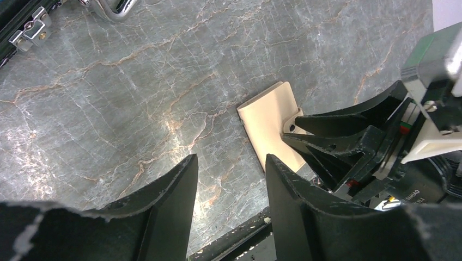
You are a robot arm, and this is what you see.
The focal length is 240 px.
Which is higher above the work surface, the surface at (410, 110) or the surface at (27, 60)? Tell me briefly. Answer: Of the surface at (410, 110) and the surface at (27, 60), the surface at (410, 110) is higher.
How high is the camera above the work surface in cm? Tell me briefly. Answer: The lens's height over the work surface is 22.3 cm.
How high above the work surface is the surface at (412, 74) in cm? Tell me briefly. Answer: Relative to the work surface, the height of the surface at (412, 74) is 16.6 cm.
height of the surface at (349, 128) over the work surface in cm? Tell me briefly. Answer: Measured up from the work surface, the surface at (349, 128) is at 8.8 cm.
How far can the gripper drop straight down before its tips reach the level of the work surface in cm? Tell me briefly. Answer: To bring its tips level with the work surface, the hand must descend 9.6 cm.
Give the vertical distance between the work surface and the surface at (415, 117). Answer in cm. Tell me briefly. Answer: Relative to the work surface, the height of the surface at (415, 117) is 14.8 cm.
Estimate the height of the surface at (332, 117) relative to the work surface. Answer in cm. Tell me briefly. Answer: Measured up from the work surface, the surface at (332, 117) is at 7.6 cm.
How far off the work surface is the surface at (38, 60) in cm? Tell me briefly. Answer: Relative to the work surface, the height of the surface at (38, 60) is 0.0 cm.
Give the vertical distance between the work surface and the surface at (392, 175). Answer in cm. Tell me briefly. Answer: Relative to the work surface, the height of the surface at (392, 175) is 14.6 cm.
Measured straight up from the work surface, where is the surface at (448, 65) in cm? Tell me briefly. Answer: Relative to the work surface, the height of the surface at (448, 65) is 18.0 cm.
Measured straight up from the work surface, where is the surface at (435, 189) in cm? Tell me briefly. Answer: Relative to the work surface, the height of the surface at (435, 189) is 15.9 cm.
